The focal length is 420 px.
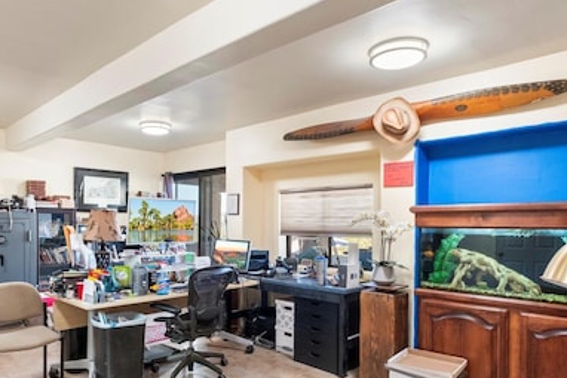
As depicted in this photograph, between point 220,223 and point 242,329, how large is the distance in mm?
1703

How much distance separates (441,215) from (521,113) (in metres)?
0.92

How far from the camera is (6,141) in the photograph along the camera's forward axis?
4891mm

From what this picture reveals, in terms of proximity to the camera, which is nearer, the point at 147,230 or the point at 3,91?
the point at 3,91

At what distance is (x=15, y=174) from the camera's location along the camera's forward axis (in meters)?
5.01

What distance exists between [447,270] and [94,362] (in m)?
2.83

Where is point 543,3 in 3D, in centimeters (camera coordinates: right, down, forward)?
(134, -96, 257)

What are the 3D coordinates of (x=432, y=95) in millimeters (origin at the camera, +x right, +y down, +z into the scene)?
(1188, -745, 3795)

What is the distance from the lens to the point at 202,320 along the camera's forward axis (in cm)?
344

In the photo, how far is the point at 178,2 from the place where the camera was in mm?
2349

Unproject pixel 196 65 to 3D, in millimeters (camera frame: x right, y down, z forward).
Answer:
(-532, -723, 2536)

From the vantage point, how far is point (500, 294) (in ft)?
10.3

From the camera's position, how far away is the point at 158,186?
21.8 ft

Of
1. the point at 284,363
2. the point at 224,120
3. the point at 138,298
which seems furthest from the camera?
the point at 224,120

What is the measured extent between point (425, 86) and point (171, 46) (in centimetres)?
223

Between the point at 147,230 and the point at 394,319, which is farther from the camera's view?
the point at 147,230

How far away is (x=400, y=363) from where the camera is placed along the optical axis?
3118mm

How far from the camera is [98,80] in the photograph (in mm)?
3227

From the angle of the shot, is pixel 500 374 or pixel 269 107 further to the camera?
pixel 269 107

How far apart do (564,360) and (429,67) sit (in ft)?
7.14

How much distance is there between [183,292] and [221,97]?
6.01 ft

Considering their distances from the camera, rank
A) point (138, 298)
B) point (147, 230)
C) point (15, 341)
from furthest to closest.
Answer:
point (147, 230) → point (138, 298) → point (15, 341)

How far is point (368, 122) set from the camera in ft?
13.1
